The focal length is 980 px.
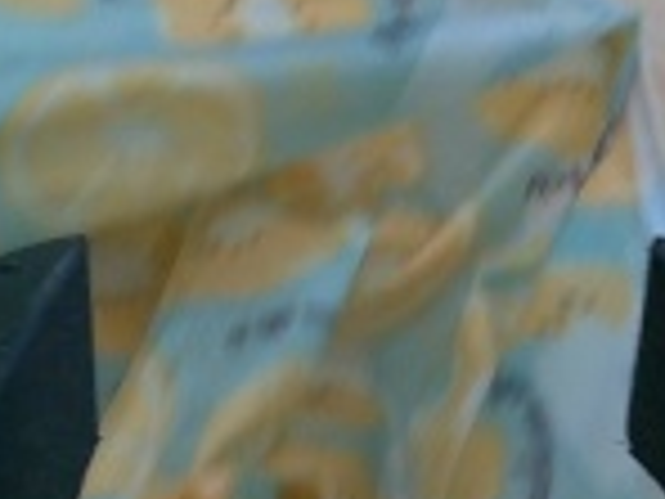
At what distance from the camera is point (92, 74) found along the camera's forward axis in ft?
0.568

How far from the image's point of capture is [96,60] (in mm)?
175

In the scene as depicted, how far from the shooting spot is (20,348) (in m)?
0.078

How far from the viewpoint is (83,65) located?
174 mm

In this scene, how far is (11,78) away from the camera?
170 mm

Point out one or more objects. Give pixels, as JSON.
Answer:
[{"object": "bag", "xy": [321, 155]}]

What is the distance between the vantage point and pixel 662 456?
0.315 ft

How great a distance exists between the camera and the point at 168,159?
18.0cm
